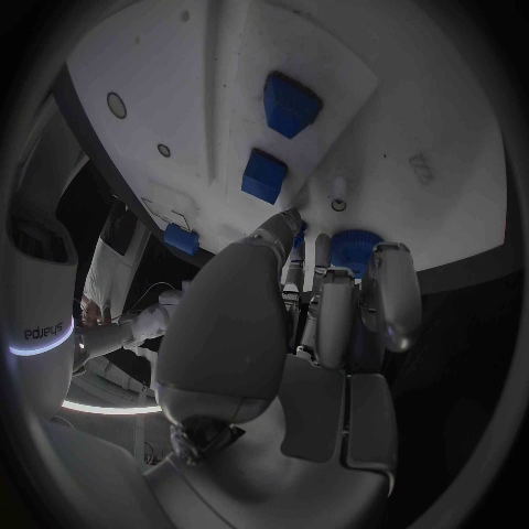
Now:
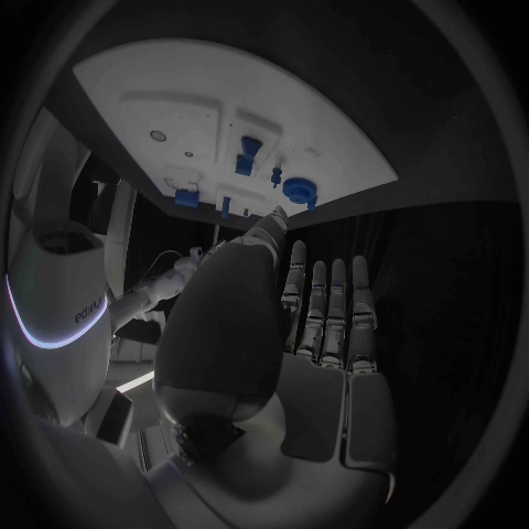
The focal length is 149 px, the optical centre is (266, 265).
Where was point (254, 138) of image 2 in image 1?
[299, 83]
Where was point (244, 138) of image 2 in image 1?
[271, 80]
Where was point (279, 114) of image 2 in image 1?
[375, 24]
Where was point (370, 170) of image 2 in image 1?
[485, 224]
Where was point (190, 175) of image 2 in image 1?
[176, 200]
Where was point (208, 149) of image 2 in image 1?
[192, 132]
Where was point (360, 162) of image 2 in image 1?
[481, 207]
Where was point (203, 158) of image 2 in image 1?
[188, 162]
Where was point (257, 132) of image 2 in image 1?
[312, 59]
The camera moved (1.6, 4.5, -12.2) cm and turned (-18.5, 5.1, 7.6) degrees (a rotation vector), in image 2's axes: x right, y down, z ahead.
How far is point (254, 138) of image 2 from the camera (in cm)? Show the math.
Same point in image 1: (299, 83)
Lens distortion: too large to triangulate
Estimated depth ≈ 14.2 cm
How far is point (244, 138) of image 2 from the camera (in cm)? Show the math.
Same point in image 1: (271, 80)
Lens distortion: too large to triangulate
Estimated depth ≈ 14.2 cm
